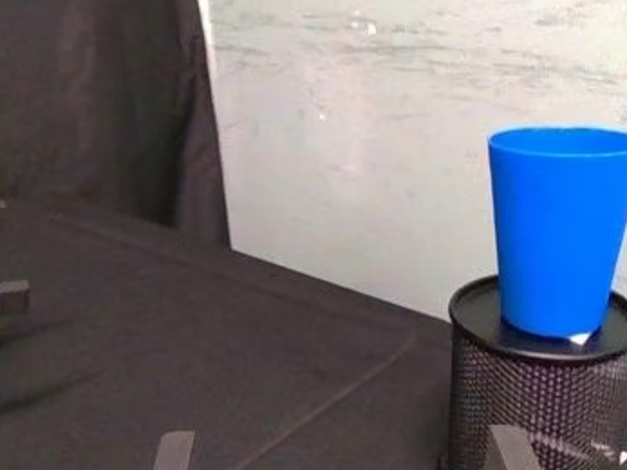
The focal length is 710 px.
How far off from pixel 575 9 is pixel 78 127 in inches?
24.45

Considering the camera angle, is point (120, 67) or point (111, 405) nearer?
point (111, 405)

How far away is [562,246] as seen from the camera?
29.4 centimetres

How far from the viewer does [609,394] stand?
0.31 metres

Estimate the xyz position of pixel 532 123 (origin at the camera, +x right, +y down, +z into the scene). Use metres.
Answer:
(0.227, -0.116, 0.747)

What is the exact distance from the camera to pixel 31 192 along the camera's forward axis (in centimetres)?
90.0

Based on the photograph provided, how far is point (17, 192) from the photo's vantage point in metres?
0.89

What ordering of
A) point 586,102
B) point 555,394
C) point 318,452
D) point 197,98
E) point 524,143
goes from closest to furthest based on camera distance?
point 555,394
point 524,143
point 318,452
point 586,102
point 197,98

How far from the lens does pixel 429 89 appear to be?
2.704 ft

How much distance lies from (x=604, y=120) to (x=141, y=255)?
46.6 centimetres

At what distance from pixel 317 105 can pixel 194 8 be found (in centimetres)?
25.7

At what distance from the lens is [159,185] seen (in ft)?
3.48

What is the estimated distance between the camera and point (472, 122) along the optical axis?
796 mm

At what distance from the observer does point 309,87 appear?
95.7 cm

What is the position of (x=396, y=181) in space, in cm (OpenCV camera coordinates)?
(10.3, -6.7, 89.7)

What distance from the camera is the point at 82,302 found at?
1.934 ft

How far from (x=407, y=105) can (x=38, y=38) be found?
463 millimetres

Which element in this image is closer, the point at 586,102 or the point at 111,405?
the point at 111,405

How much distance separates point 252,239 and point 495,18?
0.55 metres

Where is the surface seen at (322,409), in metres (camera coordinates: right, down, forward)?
(0.005, 0.106, 0.436)

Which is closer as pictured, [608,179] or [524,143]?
[608,179]

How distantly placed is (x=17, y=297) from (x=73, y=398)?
0.10 m

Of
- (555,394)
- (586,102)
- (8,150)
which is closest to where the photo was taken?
(555,394)
